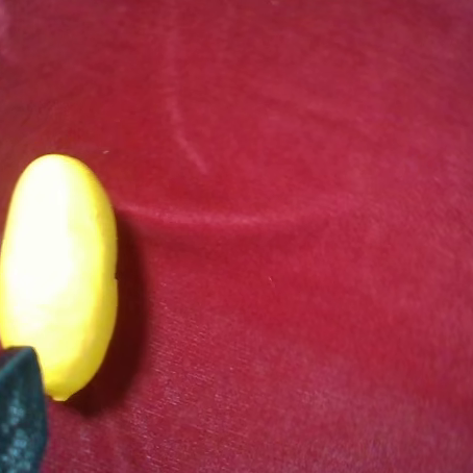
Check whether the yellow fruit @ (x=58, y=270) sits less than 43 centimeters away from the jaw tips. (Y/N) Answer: Y
